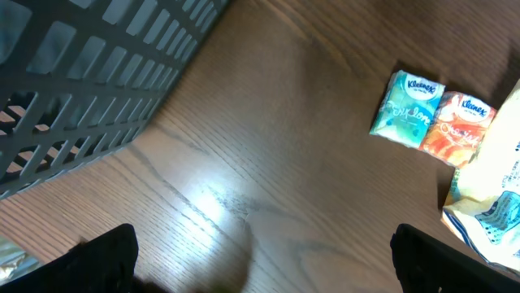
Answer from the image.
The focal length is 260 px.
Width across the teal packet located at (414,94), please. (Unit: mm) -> ~54 millimetres.
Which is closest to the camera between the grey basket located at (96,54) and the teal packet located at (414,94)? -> The grey basket.
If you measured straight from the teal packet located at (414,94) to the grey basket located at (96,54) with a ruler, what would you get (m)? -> ~0.291 metres.
